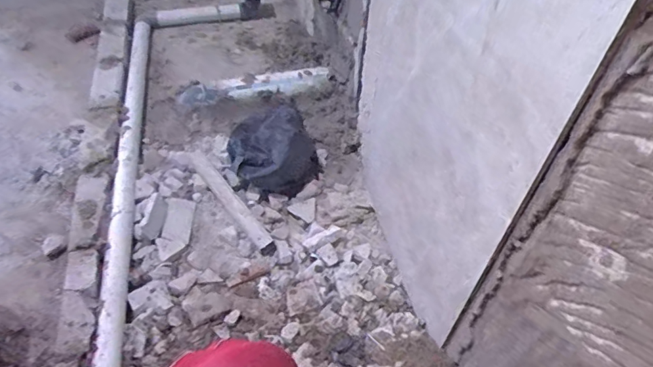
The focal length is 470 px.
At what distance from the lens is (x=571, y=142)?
43.9cm

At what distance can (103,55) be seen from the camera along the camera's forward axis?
1.744 meters

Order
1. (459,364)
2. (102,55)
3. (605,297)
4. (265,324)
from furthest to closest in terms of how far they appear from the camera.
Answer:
(102,55) > (265,324) > (459,364) > (605,297)

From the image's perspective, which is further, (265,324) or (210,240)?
(210,240)

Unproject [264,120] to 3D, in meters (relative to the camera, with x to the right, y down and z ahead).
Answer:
(-0.167, -0.171, 1.276)

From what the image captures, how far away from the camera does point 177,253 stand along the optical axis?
3.478 feet

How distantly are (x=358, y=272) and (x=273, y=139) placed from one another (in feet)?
1.256

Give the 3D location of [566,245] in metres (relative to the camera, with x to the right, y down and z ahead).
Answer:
(0.245, 0.064, 0.482)

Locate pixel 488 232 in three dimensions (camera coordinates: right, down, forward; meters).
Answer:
(0.207, 0.063, 0.603)

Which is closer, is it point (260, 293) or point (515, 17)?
point (515, 17)

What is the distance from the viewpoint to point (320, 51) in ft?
4.913

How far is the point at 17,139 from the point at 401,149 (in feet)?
4.108

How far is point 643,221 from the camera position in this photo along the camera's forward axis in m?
0.381

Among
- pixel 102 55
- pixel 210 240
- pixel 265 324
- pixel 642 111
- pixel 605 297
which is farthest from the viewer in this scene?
pixel 102 55

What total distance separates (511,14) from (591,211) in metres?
0.214

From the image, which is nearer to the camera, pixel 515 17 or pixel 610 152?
pixel 610 152

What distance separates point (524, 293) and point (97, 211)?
955mm

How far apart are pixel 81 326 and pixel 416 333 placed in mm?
634

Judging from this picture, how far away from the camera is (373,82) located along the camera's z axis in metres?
1.009

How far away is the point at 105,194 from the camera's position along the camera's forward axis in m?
1.154

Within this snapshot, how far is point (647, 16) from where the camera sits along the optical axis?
1.142 ft

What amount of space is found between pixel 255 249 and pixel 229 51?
0.903 metres

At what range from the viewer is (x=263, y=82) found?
1.363m
